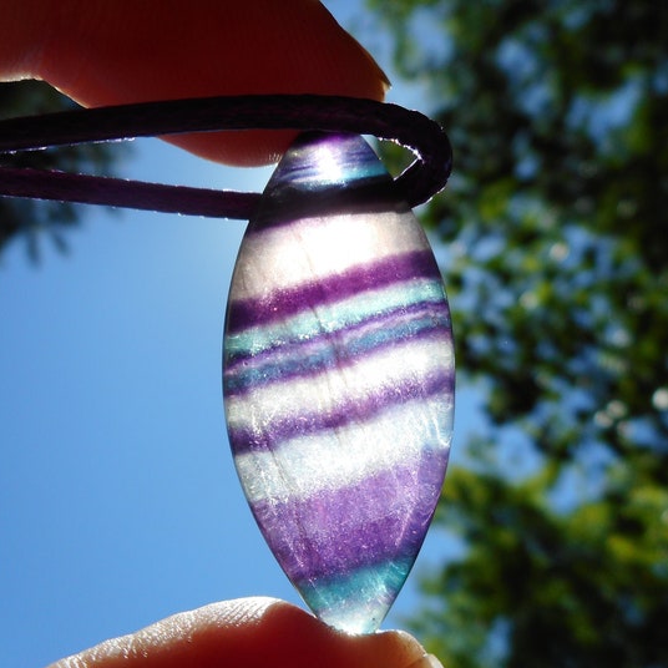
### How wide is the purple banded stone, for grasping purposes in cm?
1.9 cm

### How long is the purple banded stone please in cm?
4.2 cm

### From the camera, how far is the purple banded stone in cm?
10.5 cm

